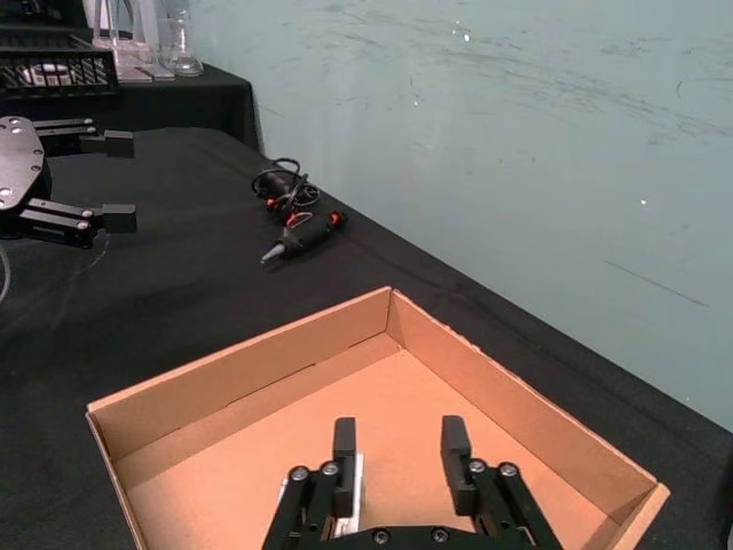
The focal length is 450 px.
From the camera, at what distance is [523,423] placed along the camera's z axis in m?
0.27

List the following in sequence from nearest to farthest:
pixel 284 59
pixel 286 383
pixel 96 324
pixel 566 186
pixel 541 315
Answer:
pixel 286 383 → pixel 96 324 → pixel 566 186 → pixel 541 315 → pixel 284 59

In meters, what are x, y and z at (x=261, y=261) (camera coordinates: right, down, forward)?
(-0.098, -0.013, 0.425)

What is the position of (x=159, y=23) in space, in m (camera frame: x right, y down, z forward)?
(-0.505, -0.620, 1.096)

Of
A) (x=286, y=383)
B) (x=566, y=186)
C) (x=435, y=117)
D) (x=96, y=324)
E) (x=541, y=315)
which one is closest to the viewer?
(x=286, y=383)

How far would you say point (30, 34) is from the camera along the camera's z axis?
0.99 metres

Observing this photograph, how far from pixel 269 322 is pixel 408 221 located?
0.58 metres

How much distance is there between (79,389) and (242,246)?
0.20 meters

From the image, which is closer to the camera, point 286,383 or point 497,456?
point 497,456

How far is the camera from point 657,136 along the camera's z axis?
0.52 meters

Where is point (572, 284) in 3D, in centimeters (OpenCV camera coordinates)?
(30.2, 1.3, 65.7)

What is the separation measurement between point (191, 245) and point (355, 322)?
0.677 feet

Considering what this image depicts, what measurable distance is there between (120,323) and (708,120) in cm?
60.3

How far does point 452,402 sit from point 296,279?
7.15 inches

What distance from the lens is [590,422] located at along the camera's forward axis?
299 millimetres

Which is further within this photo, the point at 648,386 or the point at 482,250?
the point at 482,250

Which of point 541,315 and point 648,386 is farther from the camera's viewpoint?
point 541,315

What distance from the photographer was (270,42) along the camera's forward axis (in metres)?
1.09

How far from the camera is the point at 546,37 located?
58.5 cm

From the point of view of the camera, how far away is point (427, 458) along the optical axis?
26.0cm

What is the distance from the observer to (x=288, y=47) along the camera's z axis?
3.403 ft

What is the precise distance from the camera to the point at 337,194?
105.9 cm

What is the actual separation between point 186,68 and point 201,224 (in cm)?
93.8
